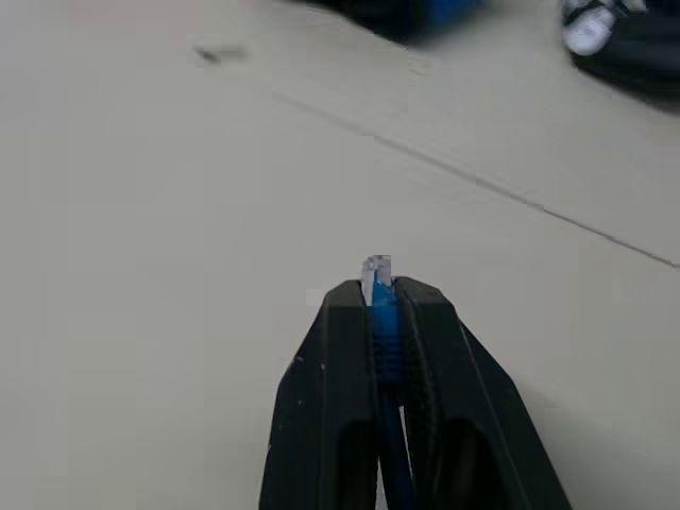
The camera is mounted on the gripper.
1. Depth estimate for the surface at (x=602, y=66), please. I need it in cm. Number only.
24.7
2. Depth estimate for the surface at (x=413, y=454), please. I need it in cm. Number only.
6.9
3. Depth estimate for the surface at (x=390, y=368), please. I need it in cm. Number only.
7.7
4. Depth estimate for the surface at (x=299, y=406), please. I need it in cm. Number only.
6.1
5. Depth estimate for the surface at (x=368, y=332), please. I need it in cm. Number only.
7.1
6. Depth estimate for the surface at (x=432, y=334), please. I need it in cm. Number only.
6.9
